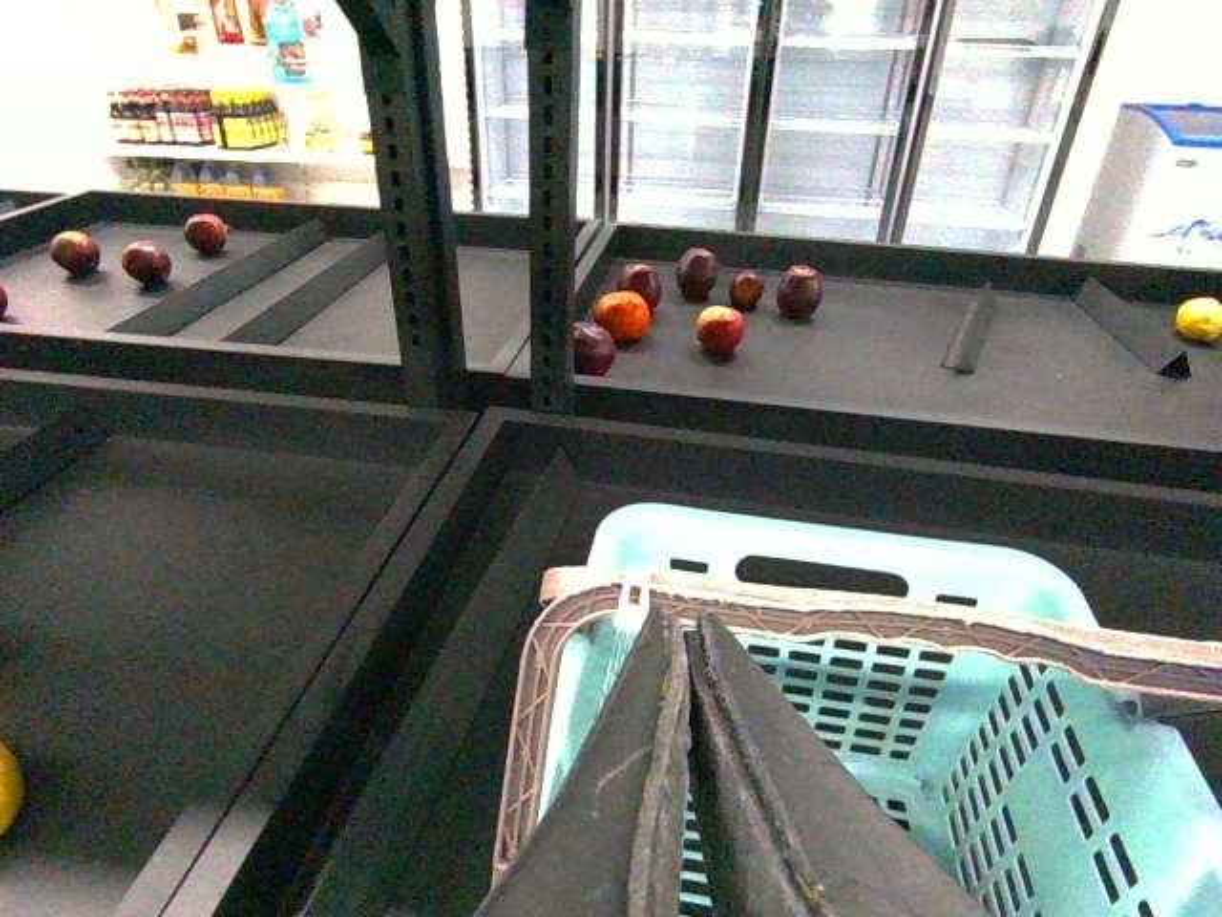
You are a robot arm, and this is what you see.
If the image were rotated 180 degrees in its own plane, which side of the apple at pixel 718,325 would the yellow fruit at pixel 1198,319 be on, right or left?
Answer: Left.
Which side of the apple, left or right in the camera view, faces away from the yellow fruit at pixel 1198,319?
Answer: Left.
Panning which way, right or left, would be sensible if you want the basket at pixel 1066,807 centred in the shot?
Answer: Right.
